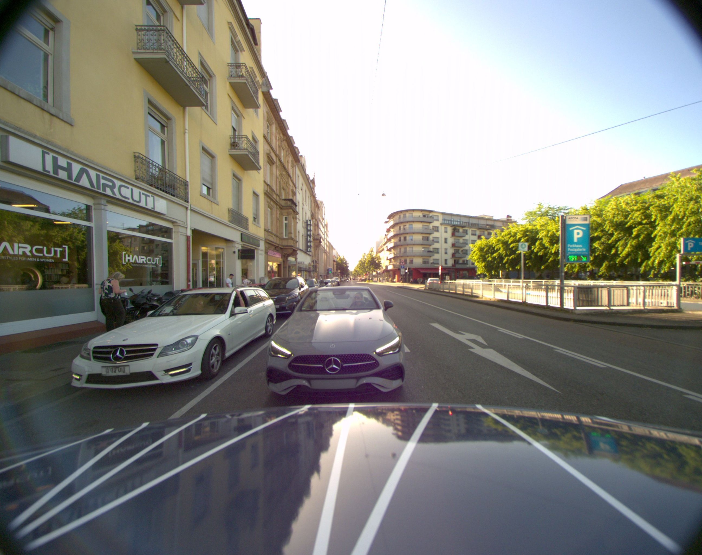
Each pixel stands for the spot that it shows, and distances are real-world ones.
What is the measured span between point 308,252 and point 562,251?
3165 centimetres

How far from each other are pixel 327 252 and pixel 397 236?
20271mm

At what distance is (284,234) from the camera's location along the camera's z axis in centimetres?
2399

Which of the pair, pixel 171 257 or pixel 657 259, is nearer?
pixel 171 257

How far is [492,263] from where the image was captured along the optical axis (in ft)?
104

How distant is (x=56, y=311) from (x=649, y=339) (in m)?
15.1

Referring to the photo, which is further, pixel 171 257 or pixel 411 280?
pixel 411 280

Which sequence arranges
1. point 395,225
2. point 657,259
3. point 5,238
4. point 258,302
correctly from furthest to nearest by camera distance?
1. point 395,225
2. point 657,259
3. point 5,238
4. point 258,302

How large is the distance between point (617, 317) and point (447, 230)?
5980cm

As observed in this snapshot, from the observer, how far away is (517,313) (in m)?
11.3

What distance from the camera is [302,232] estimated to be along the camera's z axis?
1342 inches

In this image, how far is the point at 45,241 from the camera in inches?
378

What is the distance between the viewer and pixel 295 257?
97.0 feet

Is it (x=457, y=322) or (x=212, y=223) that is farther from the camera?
(x=212, y=223)

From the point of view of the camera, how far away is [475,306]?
13887mm

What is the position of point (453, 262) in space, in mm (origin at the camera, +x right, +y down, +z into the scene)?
(27063, -4709, 65943)

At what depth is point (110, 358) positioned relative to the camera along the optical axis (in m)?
3.23

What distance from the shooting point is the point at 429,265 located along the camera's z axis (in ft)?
199

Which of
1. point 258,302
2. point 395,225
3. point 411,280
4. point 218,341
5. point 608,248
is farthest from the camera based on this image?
point 395,225

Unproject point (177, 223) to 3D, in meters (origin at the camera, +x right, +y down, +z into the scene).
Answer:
(-6.80, -2.20, 9.57)

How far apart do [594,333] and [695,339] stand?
2.00 meters

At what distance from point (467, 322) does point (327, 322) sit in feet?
22.2

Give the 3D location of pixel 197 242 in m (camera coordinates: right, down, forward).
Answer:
(-8.36, -2.01, 13.33)
